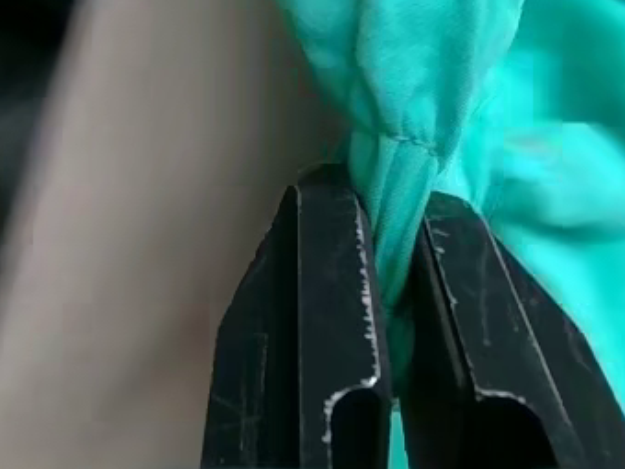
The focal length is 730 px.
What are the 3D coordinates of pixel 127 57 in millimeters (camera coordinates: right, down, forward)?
(-51, -49, 199)

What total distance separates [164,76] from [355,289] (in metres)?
0.151

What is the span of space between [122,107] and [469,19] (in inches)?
5.35

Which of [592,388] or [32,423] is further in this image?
[32,423]

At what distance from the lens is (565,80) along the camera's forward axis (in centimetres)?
18.1

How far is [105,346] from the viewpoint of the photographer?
0.193m

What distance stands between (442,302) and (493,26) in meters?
0.036

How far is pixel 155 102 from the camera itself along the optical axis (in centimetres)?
20.1

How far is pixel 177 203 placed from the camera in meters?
0.201

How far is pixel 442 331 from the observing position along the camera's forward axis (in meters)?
0.067

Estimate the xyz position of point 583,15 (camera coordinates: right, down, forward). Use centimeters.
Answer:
(7.0, -5.6, 18.0)

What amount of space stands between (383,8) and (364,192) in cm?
2.2

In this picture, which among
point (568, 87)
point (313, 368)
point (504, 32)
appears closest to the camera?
point (313, 368)

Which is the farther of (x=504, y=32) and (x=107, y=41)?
(x=107, y=41)

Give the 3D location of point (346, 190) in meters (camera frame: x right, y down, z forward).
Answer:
(0.004, -0.005, 0.078)

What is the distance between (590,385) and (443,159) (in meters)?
0.028

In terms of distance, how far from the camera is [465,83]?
0.263 ft

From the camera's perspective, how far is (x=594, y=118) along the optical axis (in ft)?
0.588

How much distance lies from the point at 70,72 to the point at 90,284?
57mm

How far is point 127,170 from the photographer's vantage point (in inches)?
7.75

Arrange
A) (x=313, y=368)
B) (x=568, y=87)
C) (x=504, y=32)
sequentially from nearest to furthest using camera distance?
(x=313, y=368)
(x=504, y=32)
(x=568, y=87)

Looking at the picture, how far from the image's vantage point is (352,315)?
0.065 m

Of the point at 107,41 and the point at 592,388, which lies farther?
the point at 107,41
